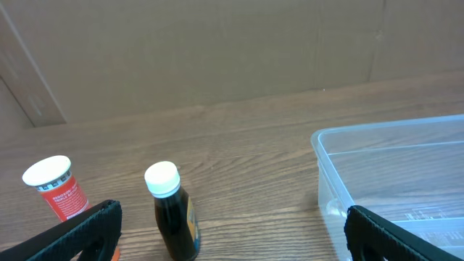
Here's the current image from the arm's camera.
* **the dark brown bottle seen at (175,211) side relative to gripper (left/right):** left
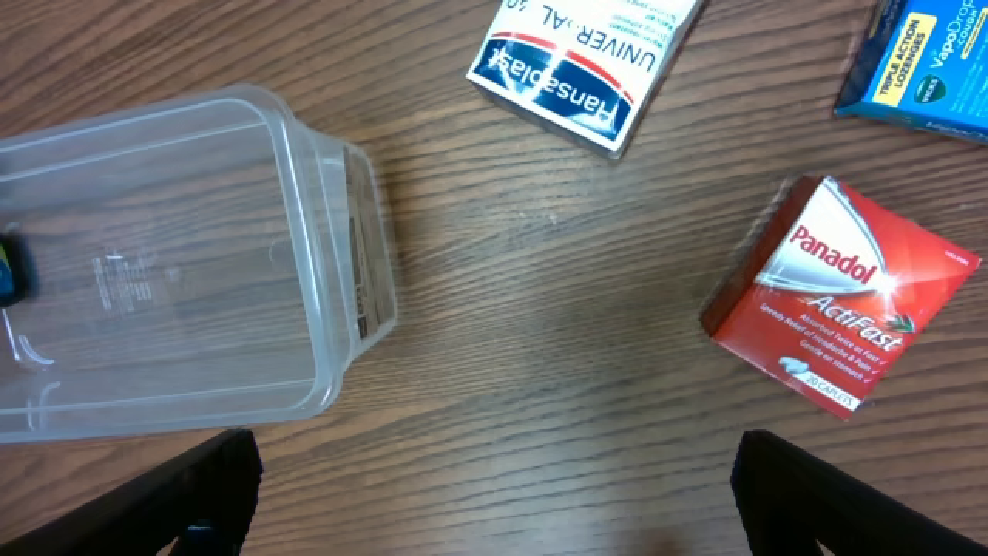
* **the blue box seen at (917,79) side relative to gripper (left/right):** right
